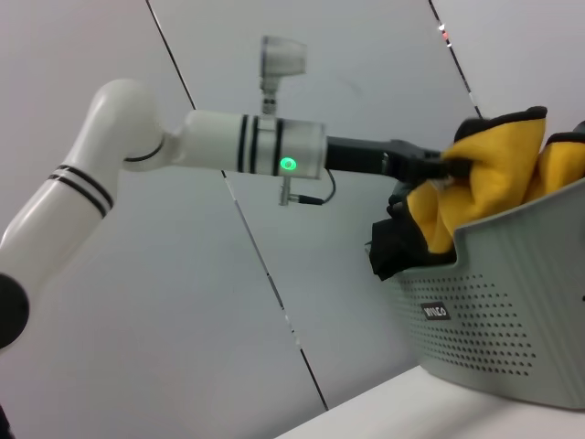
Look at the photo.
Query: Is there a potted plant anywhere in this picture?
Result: No, there isn't.
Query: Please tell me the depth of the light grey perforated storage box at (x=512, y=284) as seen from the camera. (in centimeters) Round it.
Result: 49 cm
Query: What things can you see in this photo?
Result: A white robot arm with a black end, a grey perforated basket, yellow and black cloth items, a white surface and pale wall panels.
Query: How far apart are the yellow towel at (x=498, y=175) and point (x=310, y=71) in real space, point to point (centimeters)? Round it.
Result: 40 cm
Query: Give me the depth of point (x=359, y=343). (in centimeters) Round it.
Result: 82 cm
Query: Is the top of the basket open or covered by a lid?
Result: The basket is open at the top, with no lid on it.
